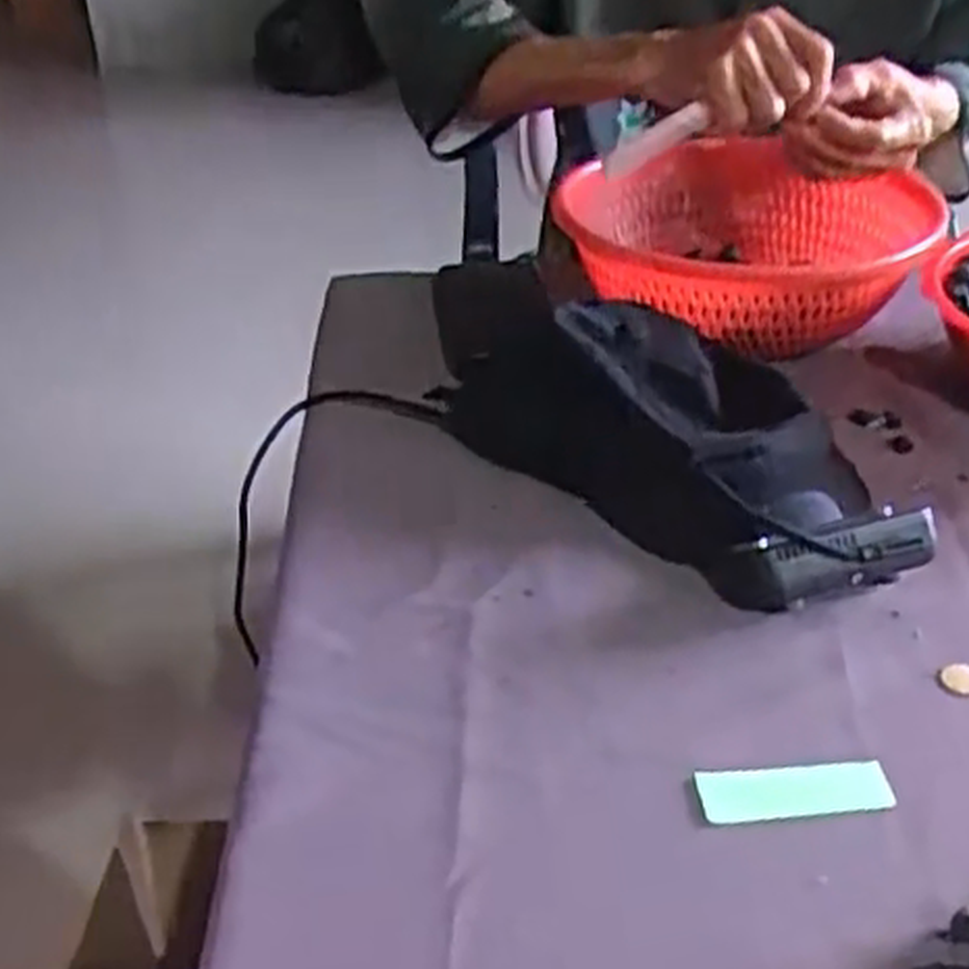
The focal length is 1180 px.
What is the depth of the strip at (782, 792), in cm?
49.6
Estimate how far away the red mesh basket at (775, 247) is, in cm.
83.7
